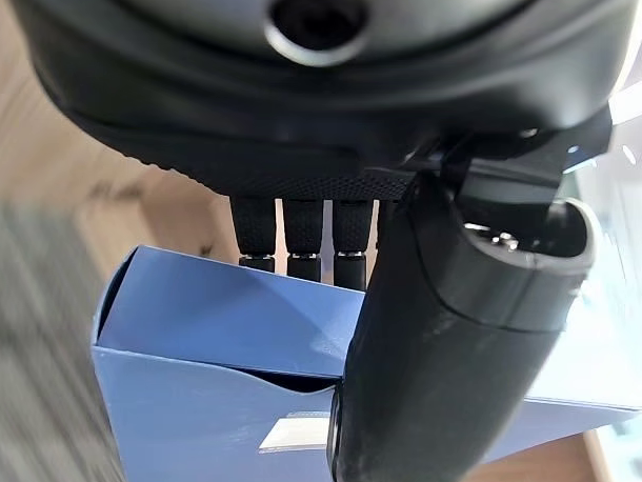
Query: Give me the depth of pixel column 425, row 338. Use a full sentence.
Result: The distance from the camera to pixel column 425, row 338 is 2.4 inches.
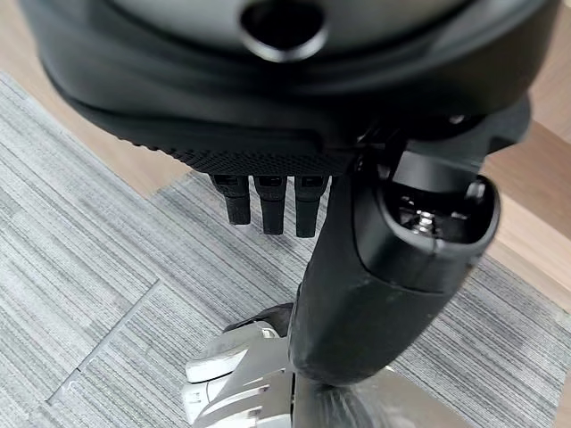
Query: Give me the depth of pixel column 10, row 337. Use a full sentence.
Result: The distance from the camera to pixel column 10, row 337 is 19.3 inches.
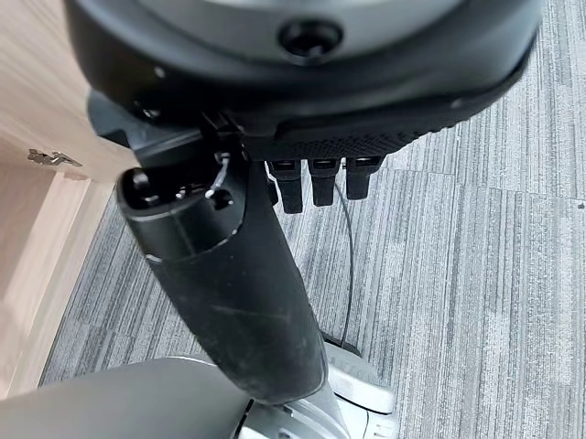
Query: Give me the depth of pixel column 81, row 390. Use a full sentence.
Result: The distance from the camera to pixel column 81, row 390 is 4.5 inches.
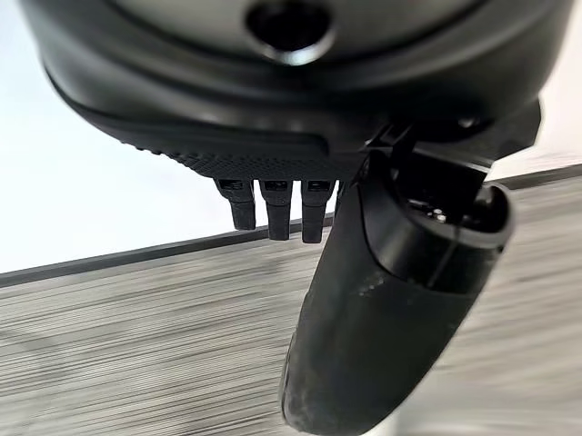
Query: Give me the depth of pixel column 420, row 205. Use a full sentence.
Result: The distance from the camera to pixel column 420, row 205 is 2.5 inches.
